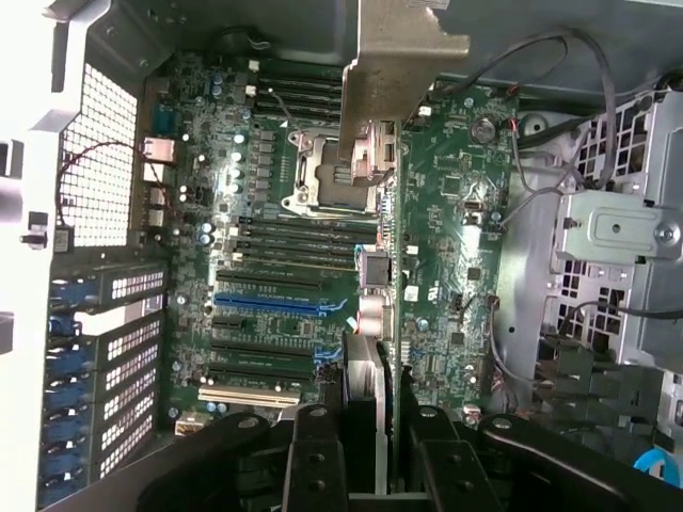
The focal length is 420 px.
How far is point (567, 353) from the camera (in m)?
0.298
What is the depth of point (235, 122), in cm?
35.6
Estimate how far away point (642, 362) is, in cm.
29.0
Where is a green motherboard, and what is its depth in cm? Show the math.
Pixel: (267, 290)
Edges: (164, 235), (497, 265)
Size in pixels = √((497 − 164)² + (265 − 235)²) = 334 px
Physical size ≈ 29.0 cm
Depth = focal length × physical size / size in pixels = 420 × 29.0 / 334 = 36.5 cm
